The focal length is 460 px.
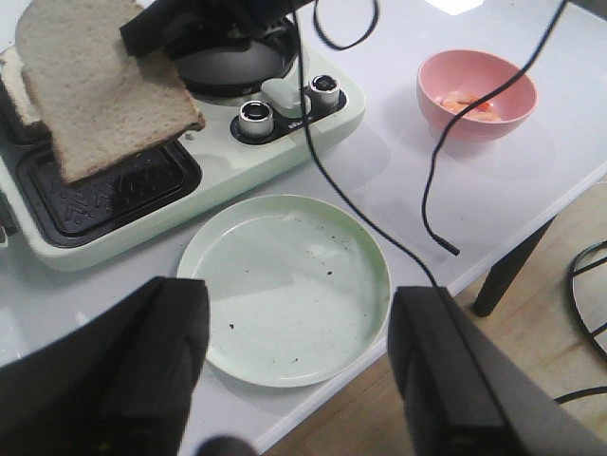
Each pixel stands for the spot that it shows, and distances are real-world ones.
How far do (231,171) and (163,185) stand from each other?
6.2 cm

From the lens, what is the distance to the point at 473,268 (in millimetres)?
449

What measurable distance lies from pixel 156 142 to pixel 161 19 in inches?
3.29

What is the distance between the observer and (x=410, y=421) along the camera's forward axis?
3.85 inches

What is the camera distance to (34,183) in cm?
40.7

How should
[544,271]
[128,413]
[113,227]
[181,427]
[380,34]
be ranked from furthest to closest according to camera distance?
[544,271] > [380,34] > [113,227] > [181,427] > [128,413]

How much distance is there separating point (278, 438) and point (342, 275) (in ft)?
0.480

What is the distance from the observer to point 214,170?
1.403 feet

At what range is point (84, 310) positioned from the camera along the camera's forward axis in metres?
0.398

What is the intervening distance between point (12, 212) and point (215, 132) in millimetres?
185

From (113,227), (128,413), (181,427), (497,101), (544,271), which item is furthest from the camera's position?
(544,271)

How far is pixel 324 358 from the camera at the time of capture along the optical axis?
380 mm

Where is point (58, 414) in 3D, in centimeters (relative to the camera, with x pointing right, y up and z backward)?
(-3.5, -2.9, -6.6)

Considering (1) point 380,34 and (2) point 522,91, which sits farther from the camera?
(1) point 380,34

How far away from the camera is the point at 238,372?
1.189 feet

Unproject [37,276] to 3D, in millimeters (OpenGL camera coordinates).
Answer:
(-236, -62, -415)

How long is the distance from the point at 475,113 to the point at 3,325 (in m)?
0.536

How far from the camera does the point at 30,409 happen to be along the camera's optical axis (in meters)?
0.064

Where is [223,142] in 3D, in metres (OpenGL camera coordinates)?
(-0.078, 0.063, -0.451)

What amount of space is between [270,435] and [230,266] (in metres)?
0.146

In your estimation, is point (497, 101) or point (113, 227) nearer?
point (113, 227)

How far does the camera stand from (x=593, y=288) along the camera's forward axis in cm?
127.2

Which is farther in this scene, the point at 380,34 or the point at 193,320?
the point at 380,34
